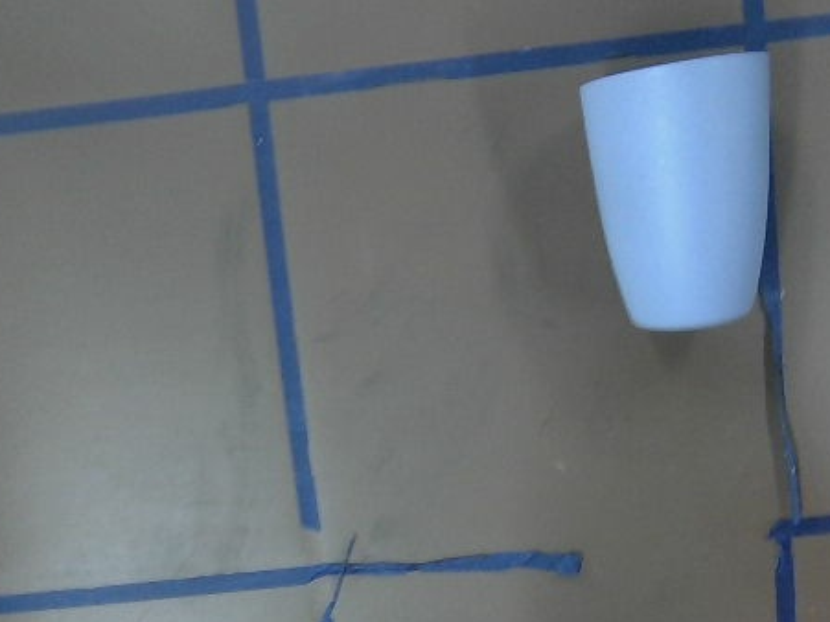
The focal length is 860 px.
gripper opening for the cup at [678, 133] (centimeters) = 7.0
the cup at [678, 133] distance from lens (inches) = 13.4
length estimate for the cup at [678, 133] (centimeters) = 10.7
